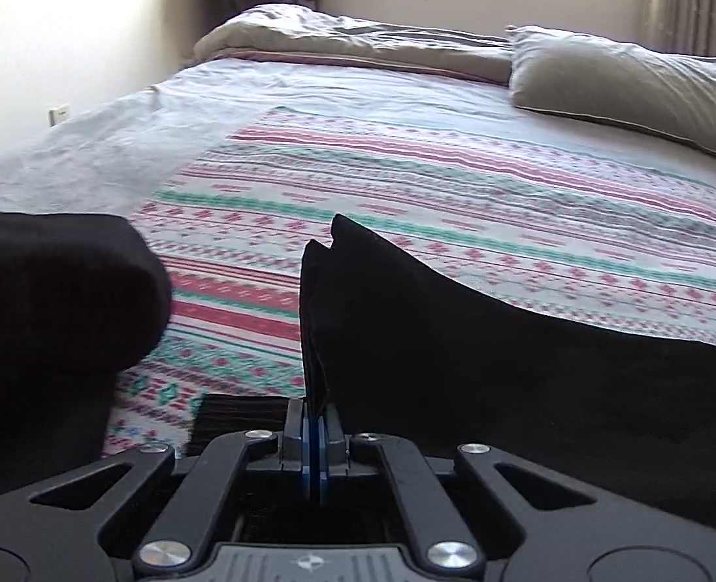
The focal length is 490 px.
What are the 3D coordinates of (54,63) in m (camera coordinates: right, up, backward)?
(-0.958, 0.750, -1.227)

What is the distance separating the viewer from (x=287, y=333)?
277 millimetres

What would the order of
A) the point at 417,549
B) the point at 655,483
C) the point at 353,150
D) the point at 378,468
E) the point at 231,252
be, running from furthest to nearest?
the point at 353,150, the point at 231,252, the point at 655,483, the point at 378,468, the point at 417,549

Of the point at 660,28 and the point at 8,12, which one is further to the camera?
the point at 660,28

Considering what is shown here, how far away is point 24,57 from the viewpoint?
3.600 feet

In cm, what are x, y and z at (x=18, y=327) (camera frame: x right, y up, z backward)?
(-14.0, -1.5, -16.7)

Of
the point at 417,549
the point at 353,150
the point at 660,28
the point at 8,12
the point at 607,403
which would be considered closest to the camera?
the point at 417,549

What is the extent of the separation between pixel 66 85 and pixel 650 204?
164.5 centimetres

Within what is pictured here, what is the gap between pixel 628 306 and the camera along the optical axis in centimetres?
31.9

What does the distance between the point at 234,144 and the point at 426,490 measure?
51.8 cm

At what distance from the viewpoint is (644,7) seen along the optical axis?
6.056 ft

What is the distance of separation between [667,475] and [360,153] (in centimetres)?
42.5

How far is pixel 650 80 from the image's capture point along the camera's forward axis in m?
0.741

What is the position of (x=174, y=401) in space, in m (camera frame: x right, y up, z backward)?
(-0.090, -0.055, -0.226)

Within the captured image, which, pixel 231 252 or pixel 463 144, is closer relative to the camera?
pixel 231 252

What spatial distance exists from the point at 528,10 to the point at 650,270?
224.6 cm

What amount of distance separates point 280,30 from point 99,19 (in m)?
0.850

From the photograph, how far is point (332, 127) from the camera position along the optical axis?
60.2 cm

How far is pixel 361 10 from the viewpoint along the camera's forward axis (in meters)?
2.171

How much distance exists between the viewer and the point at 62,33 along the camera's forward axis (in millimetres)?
1221

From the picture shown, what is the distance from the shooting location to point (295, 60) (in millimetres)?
1030

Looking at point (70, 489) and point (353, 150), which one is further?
point (353, 150)

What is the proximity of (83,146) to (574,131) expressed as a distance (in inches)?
28.04
